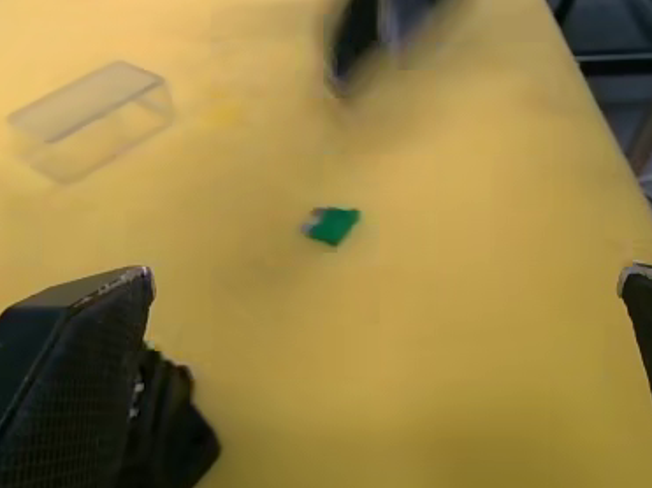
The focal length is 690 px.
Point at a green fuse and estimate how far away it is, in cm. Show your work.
Position in the image: (329, 225)
Opposite edges: (304, 225), (352, 228)
Span in pixels = √((352 - 304)² + (228 - 225)²) = 48 px
True span ≈ 1.8 cm
Depth = focal length · true span / span in pixels = 690 · 1.8 / 48 = 25.9 cm
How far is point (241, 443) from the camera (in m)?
0.191
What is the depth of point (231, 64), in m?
0.363
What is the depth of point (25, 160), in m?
0.308
